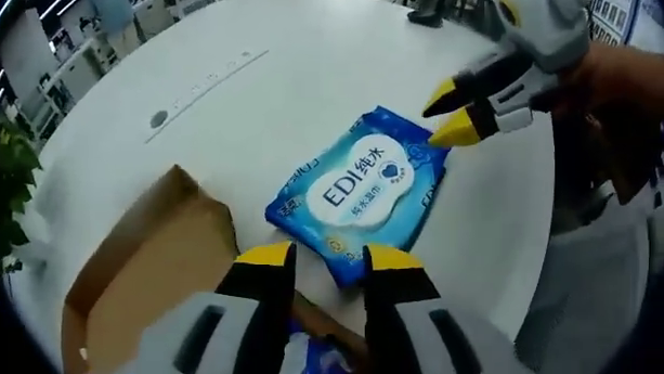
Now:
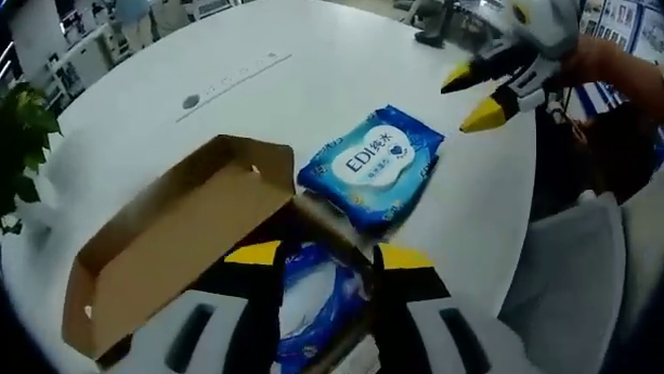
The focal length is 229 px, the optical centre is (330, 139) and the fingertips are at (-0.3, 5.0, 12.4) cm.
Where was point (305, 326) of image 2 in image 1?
out of view
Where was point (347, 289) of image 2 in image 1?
[323, 363]
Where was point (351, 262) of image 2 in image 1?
[326, 337]
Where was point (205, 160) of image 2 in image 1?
[165, 196]
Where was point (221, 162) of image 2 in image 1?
[183, 194]
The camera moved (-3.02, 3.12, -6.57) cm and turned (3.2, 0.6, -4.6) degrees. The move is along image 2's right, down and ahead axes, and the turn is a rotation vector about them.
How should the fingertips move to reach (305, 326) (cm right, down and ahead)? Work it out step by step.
In image 1: out of view, so can't triangulate
Depth ~ 13.2 cm
Right of the camera ~ -1.9 cm
Down from the camera ~ 14.4 cm
From the fingertips = (right, down, depth) - fingertips = (-1.9, 14.4, 13.2) - (-0.3, 5.0, 12.4) = (-1.6, 9.4, 0.8) cm
If I closed now, would that point be between the fingertips? no
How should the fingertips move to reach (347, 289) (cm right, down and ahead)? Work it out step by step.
In image 1: (323, 363)
Lens distortion: too large to triangulate
Depth ~ 15.3 cm
Right of the camera ~ 1.3 cm
Down from the camera ~ 11.9 cm
From the fingertips = (right, down, depth) - fingertips = (1.3, 11.9, 15.3) - (-0.3, 5.0, 12.4) = (1.6, 6.9, 2.9) cm
If I closed now, would that point be between the fingertips? no
